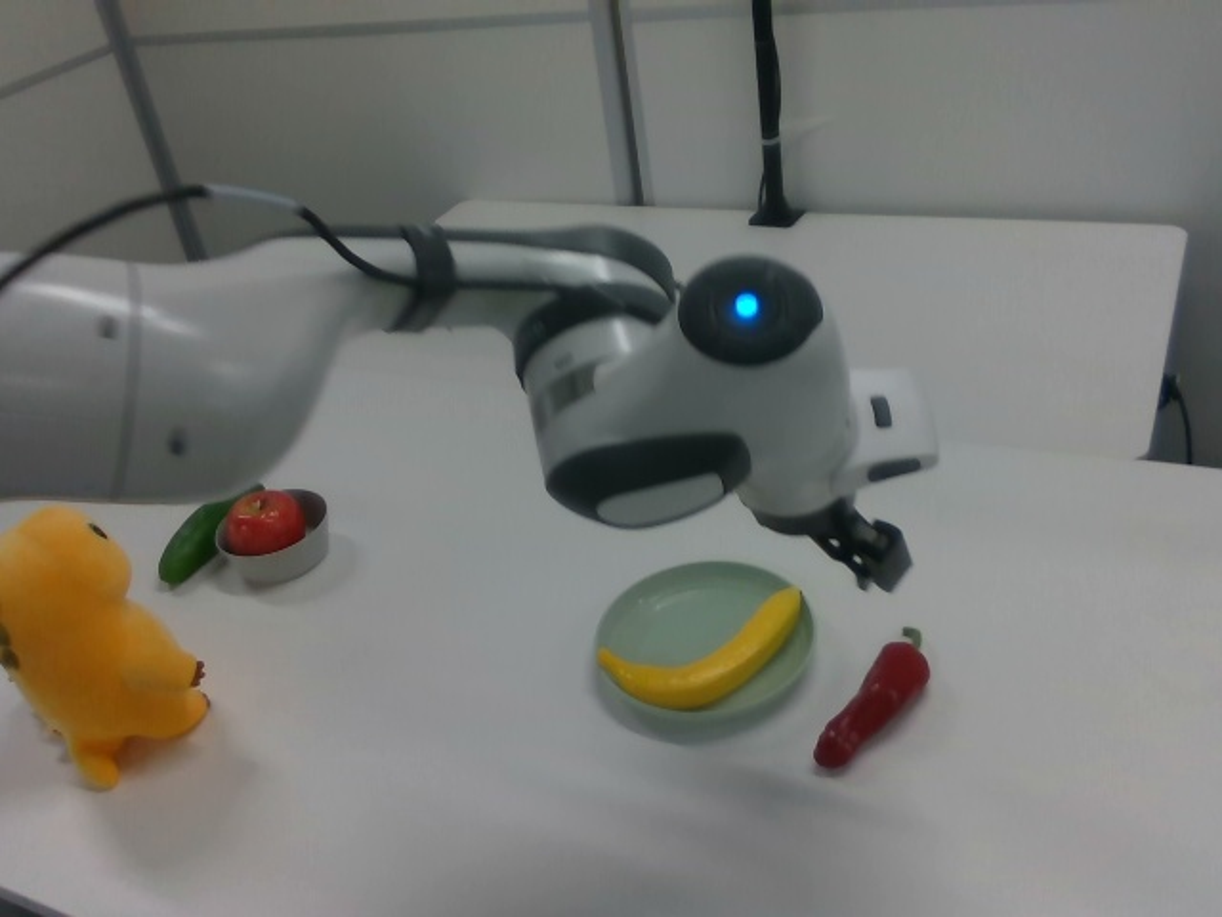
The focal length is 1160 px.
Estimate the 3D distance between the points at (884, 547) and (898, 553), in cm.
2.2
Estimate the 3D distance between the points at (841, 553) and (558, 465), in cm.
26.8
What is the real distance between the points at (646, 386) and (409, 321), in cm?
14.5
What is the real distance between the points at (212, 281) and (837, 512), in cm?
40.8
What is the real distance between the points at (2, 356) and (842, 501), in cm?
48.0
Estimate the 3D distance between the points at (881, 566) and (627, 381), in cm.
26.2
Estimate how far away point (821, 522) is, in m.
0.739
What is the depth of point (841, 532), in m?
0.767
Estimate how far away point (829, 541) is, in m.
0.791
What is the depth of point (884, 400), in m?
0.691
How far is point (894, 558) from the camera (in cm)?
77.4
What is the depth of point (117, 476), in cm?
49.7
